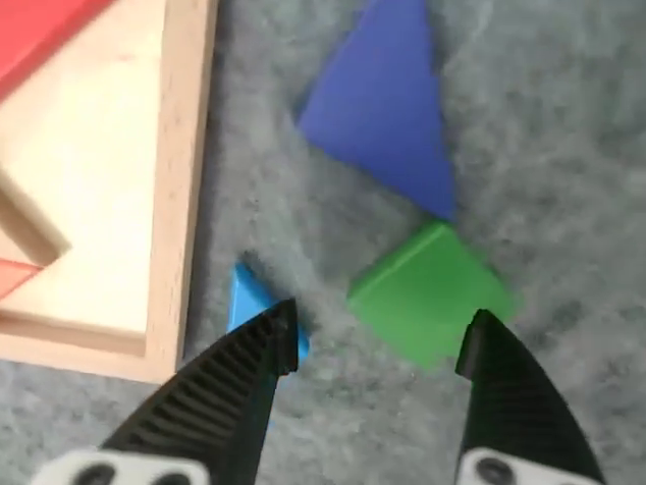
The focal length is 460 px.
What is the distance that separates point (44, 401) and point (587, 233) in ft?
0.588

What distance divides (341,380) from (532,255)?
71 mm

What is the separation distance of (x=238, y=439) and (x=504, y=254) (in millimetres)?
89

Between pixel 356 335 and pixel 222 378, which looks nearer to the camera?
pixel 222 378

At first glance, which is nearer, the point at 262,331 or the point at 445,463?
the point at 262,331

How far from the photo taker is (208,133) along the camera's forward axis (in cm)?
12.1

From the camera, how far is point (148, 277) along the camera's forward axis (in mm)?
135

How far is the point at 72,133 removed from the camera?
0.120 metres

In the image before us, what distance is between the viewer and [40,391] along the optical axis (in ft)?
0.510

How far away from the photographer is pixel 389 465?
0.162m

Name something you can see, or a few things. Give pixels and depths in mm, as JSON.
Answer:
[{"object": "dark blue triangle", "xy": [390, 111], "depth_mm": 108}, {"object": "green square", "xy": [426, 293], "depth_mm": 129}]

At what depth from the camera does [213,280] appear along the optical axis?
0.138m

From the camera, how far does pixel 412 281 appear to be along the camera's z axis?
0.419 feet

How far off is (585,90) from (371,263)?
0.230ft

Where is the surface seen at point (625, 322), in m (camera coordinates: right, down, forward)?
(0.091, 0.024, 0.137)

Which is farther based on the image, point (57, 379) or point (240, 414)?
point (57, 379)

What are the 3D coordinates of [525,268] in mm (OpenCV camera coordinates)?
(59, 8, 132)

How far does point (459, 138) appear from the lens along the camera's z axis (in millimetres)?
118
